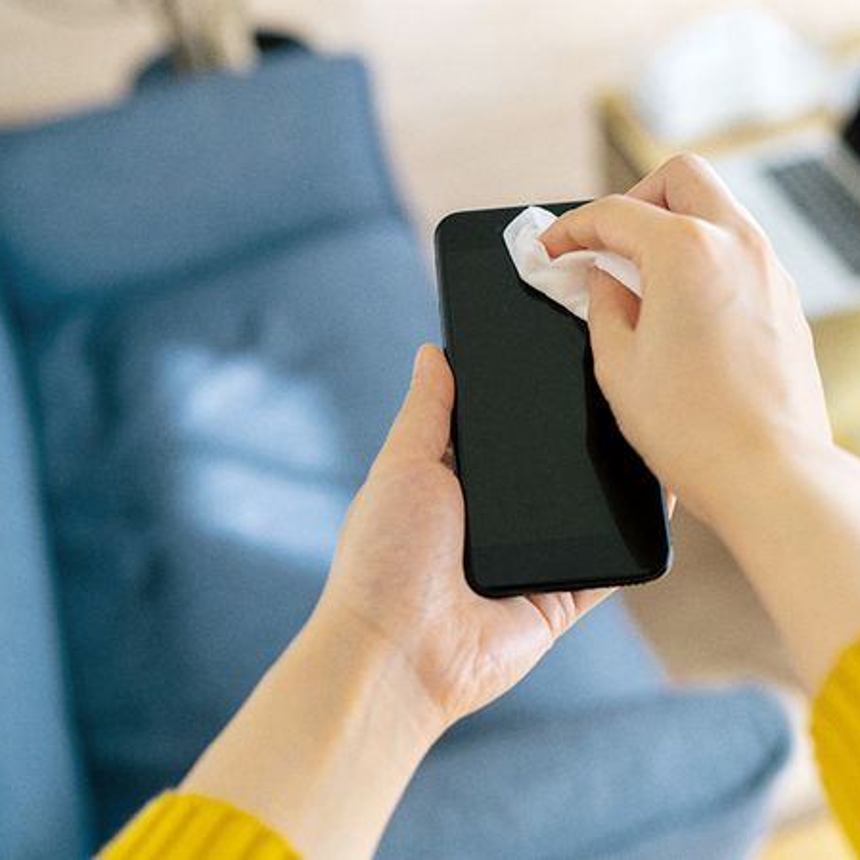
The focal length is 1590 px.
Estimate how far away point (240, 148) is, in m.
1.943
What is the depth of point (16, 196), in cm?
190.0
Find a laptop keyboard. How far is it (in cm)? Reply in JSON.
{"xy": [837, 217], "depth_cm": 177.1}
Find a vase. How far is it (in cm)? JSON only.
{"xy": [171, 73], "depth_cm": 244.6}
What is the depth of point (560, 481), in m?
1.018
